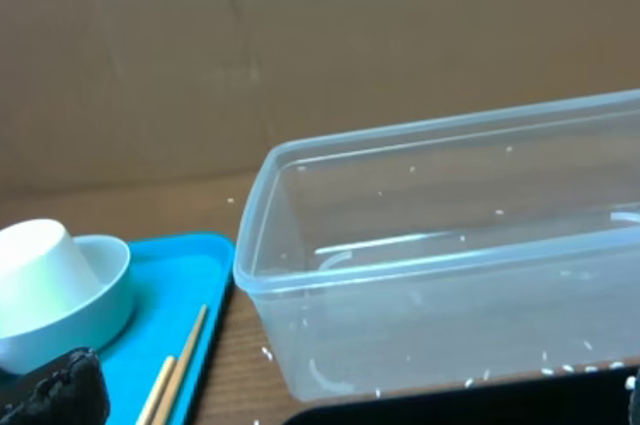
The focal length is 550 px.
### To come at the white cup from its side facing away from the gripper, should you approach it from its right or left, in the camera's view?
left

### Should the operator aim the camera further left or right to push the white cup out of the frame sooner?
right

